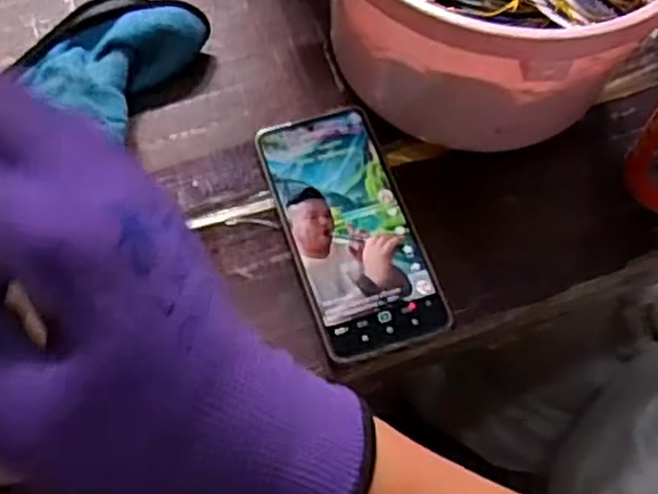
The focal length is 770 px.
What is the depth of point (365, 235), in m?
0.474
